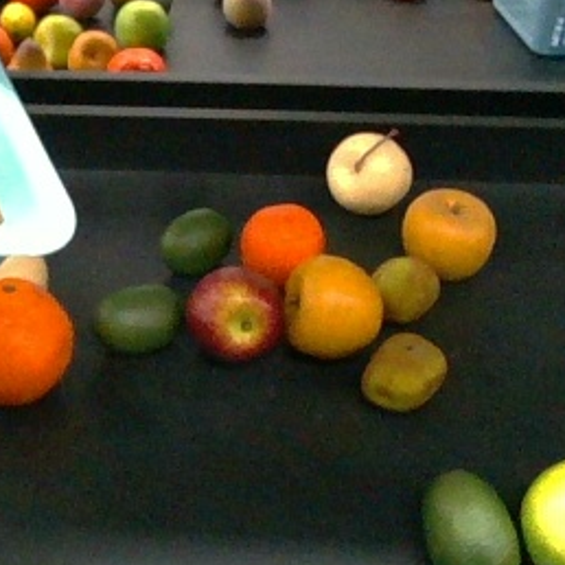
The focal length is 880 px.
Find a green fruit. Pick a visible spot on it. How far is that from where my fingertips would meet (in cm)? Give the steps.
Where the fingertips would meet: pixel (247, 412), depth ≈ 10.0 cm
Green fruit: pixel (469, 528), depth ≈ 53.0 cm
Ahead = object depth − fingertip depth = 53.0 − 10.0 = 43.0 cm
Right of the fingertips ≈ 16.9 cm
Down from the fingertips ≈ 16.8 cm
Straight-line distance = √(ahead² + right² + down²) = √(43.0² + 16.9² + 16.8²) = 49.2 cm
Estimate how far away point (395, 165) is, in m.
0.898
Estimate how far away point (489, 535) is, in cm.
52.5
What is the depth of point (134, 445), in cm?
65.0
